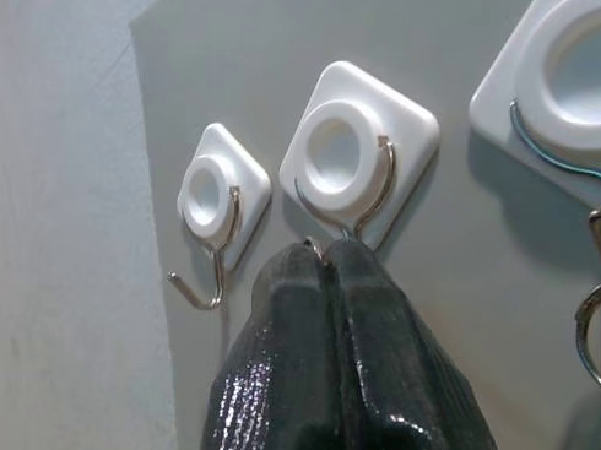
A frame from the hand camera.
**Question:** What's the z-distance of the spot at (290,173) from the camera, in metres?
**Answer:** 0.149m

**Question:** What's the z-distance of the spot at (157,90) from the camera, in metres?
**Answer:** 0.216m

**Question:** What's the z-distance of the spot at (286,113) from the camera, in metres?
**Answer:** 0.156m

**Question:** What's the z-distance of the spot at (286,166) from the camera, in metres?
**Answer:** 0.150m

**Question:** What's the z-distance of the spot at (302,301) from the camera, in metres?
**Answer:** 0.071m

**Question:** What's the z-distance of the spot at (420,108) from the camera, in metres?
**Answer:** 0.120m

